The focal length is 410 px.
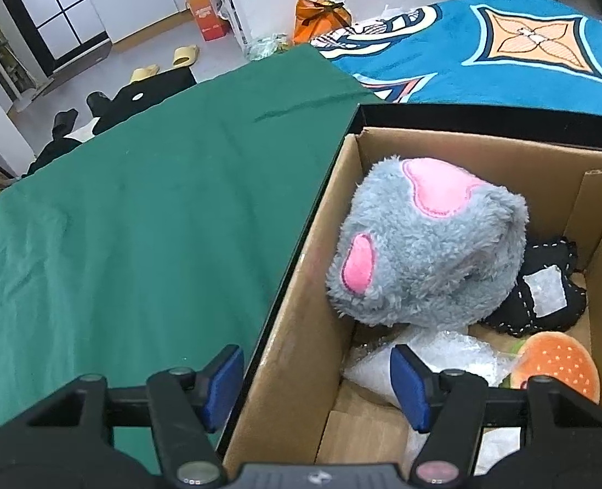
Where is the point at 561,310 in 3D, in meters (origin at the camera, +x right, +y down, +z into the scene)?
(0.132, 0.033, 0.176)

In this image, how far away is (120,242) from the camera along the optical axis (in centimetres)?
35.6

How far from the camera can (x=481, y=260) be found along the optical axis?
0.151m

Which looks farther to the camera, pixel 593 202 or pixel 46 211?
pixel 46 211

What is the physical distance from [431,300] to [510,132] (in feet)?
0.682

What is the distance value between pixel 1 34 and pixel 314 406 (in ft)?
10.769

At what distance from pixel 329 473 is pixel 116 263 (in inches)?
12.98

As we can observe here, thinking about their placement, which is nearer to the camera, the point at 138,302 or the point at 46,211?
the point at 138,302

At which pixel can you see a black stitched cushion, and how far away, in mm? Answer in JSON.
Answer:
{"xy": [543, 294], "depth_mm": 179}

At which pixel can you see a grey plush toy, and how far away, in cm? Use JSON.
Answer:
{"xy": [425, 247], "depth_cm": 14.5}

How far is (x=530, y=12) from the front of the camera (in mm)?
429

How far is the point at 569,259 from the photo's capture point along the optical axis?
0.182 m

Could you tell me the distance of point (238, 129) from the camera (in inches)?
16.38

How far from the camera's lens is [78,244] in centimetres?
37.7

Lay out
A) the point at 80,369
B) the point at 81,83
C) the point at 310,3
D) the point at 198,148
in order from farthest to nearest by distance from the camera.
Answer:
1. the point at 81,83
2. the point at 310,3
3. the point at 198,148
4. the point at 80,369

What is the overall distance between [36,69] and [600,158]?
3.324m

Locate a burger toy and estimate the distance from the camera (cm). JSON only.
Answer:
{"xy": [556, 365], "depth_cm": 15.0}

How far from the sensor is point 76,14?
2.238 metres

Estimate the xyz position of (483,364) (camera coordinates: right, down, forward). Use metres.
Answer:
(0.079, 0.052, 0.159)

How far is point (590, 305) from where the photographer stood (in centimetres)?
18.2
